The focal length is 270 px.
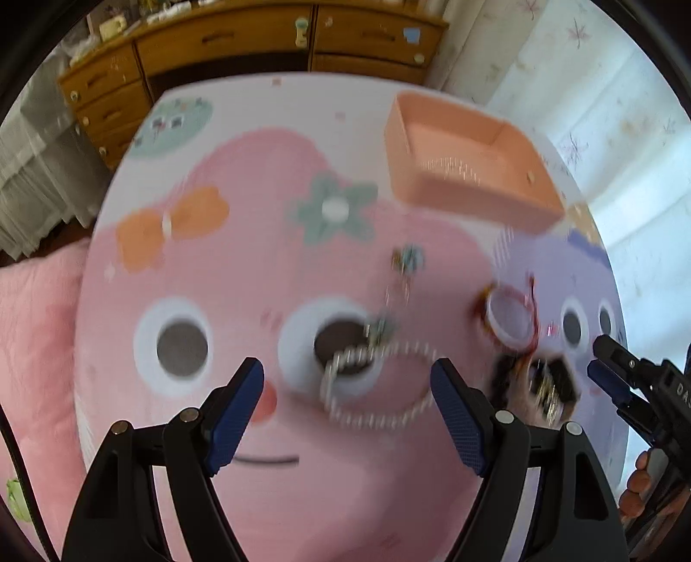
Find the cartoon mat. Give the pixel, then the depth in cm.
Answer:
(258, 268), 17.7 cm

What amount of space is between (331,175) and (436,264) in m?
0.12

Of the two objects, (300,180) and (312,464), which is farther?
(300,180)

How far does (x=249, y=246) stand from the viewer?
181mm

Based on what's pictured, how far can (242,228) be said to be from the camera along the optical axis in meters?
0.18

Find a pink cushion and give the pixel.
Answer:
(34, 346)

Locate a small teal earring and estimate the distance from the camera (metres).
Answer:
[408, 260], 0.183 metres

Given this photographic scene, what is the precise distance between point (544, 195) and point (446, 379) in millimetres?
254

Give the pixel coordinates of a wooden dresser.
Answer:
(258, 48)

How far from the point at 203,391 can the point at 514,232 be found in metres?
0.30

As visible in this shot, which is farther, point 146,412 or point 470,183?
point 470,183

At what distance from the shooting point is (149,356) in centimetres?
14.7

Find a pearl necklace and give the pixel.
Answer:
(372, 385)

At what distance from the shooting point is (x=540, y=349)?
191 mm

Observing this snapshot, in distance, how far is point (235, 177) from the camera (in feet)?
0.65

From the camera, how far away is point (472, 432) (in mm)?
67

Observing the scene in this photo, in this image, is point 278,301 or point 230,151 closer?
point 278,301

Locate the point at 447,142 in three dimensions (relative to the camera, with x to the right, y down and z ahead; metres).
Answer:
(0.117, -0.171, 0.250)

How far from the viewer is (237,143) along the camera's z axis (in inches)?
8.28

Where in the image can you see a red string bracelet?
[512,318]

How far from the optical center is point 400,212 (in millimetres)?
209

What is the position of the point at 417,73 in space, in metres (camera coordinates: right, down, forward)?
(0.215, -0.639, 0.554)

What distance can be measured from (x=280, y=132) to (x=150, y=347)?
0.727 ft
